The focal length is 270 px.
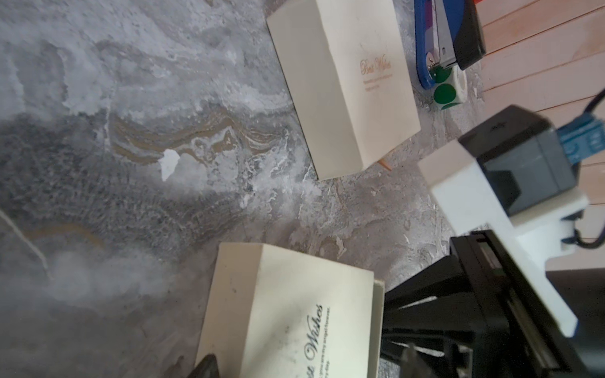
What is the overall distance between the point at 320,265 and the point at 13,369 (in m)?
0.102

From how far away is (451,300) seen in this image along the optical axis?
0.139 m

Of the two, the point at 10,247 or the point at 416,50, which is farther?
the point at 416,50

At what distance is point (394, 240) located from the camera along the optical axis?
0.237m

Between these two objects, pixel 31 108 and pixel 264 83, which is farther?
pixel 264 83

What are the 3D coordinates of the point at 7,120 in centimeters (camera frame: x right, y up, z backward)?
(-8.9, 1.9, -8.5)

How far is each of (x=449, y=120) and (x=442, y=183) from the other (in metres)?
0.314

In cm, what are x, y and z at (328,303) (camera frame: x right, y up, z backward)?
(1.2, -4.8, -11.7)

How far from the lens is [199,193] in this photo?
0.122 metres

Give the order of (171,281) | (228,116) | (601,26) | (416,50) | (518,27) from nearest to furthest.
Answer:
(171,281)
(228,116)
(416,50)
(601,26)
(518,27)

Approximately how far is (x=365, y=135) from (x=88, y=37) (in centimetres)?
12.5

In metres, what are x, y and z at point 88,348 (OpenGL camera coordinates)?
(-0.072, -0.051, -0.089)

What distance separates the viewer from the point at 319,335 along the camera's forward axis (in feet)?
0.367

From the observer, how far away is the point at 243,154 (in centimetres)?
13.9

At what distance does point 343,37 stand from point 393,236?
157 millimetres

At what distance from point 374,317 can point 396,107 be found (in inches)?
5.02

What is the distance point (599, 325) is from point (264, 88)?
0.654 feet

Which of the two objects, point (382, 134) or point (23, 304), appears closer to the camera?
point (23, 304)

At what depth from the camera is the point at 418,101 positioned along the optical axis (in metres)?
0.305

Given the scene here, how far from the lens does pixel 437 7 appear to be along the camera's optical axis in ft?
1.011

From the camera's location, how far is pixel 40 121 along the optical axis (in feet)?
0.295

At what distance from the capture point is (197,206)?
0.120 metres

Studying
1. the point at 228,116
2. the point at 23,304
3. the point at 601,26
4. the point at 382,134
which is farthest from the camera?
the point at 601,26
